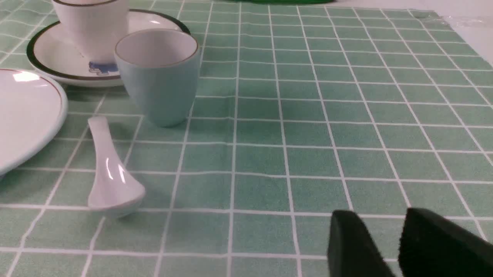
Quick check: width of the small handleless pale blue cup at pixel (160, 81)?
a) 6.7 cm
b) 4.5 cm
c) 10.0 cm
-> a) 6.7 cm
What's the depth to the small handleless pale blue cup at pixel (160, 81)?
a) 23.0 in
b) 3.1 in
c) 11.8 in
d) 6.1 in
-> c) 11.8 in
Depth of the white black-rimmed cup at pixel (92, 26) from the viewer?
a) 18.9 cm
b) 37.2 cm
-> b) 37.2 cm
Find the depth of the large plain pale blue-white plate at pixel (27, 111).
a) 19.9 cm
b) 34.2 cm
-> b) 34.2 cm
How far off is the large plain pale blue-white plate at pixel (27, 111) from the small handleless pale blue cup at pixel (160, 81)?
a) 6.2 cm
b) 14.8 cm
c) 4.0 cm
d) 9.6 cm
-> b) 14.8 cm
